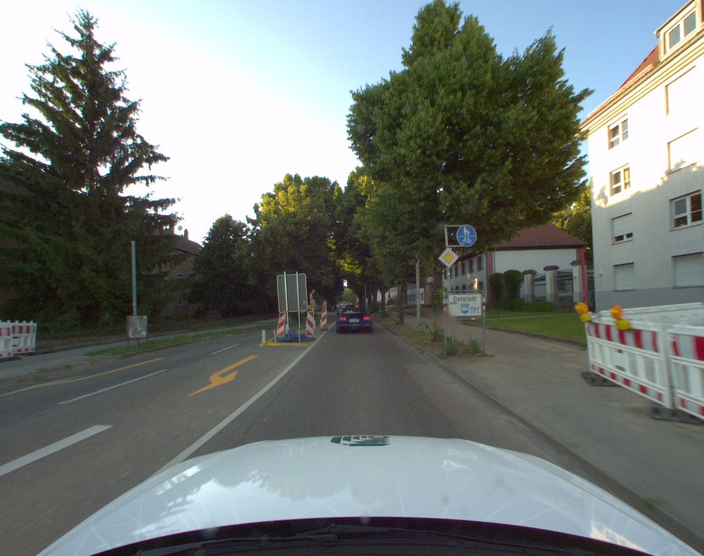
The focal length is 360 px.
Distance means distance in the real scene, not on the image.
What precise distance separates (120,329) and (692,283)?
26709mm

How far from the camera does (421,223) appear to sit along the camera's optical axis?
36.2ft

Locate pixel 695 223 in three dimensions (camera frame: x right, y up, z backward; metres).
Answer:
(15.26, 2.35, -15.80)

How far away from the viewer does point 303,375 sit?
24.9 ft

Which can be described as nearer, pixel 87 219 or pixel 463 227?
pixel 463 227

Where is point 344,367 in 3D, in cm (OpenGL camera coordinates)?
(-17, -216, -859)

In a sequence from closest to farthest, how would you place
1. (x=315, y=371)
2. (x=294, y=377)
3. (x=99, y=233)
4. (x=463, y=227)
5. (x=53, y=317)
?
(x=294, y=377)
(x=315, y=371)
(x=463, y=227)
(x=53, y=317)
(x=99, y=233)

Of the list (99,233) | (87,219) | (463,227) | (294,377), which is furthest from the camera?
(99,233)

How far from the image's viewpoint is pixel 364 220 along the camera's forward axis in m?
12.7

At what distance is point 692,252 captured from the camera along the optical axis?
16.0 metres

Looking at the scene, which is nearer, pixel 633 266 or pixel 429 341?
pixel 429 341

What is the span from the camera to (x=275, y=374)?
7709mm

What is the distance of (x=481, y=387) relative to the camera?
5912mm

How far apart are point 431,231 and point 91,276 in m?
16.9

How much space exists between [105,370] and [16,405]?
343 centimetres

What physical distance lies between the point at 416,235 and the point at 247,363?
6.23 meters

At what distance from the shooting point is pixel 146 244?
2332cm

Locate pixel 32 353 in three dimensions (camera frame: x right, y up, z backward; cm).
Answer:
(-1095, -258, -1216)

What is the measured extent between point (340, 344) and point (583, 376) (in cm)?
871

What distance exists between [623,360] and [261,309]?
41841mm

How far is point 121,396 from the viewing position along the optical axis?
5.90m

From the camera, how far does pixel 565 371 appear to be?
21.7 feet

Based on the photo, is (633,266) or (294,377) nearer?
(294,377)
